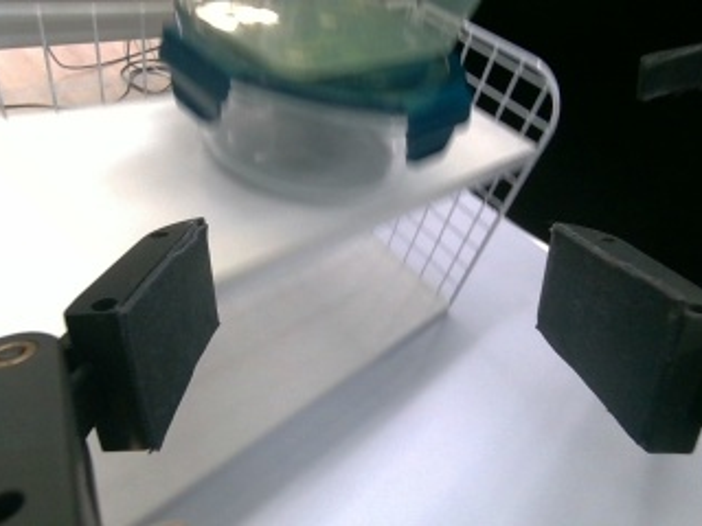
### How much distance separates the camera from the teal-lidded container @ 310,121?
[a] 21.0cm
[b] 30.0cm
a

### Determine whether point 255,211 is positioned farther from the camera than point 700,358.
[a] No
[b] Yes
b

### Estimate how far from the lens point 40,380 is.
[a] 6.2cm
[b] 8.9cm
a

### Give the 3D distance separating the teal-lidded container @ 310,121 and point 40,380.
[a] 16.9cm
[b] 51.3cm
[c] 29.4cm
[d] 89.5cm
a

